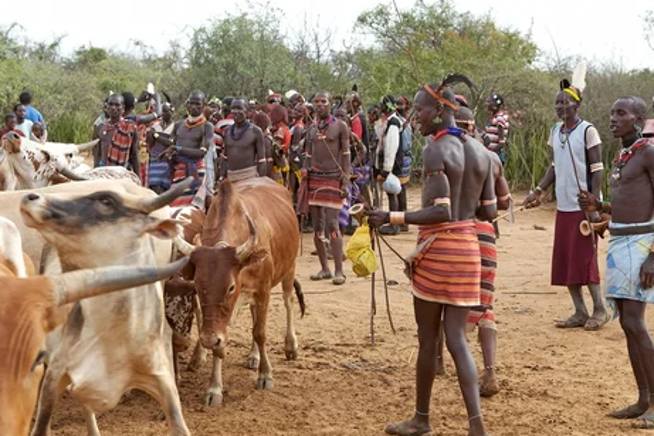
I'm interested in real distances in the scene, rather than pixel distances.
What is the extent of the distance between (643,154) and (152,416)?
12.9 ft

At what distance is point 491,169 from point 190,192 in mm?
5817

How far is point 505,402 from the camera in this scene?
6885mm

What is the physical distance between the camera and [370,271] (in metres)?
6.65

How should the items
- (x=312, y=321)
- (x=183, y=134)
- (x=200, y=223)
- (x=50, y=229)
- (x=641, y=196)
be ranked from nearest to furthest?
(x=50, y=229), (x=641, y=196), (x=200, y=223), (x=312, y=321), (x=183, y=134)

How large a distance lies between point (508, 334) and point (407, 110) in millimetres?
10898

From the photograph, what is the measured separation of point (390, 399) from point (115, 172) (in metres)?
3.94

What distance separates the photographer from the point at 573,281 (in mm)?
9148

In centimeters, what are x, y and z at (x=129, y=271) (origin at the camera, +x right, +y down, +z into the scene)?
(-75, 20, 353)

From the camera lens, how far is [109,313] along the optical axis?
16.5ft

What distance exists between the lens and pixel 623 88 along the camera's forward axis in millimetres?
20209

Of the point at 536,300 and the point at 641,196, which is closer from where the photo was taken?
the point at 641,196

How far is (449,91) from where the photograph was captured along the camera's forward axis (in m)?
6.03

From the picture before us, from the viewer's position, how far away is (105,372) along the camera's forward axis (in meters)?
5.01

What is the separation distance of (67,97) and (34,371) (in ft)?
97.4

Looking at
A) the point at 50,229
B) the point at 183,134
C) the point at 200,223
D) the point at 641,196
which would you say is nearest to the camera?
the point at 50,229

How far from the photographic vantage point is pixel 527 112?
21.5 metres

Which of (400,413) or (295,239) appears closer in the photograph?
(400,413)

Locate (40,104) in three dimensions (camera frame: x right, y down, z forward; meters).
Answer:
(-9.33, -3.69, 30.45)

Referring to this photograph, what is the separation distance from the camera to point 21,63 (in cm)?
3431

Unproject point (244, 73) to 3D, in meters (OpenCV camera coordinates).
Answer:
(-2.39, -4.20, 27.21)

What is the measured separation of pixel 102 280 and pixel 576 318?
6.69 m
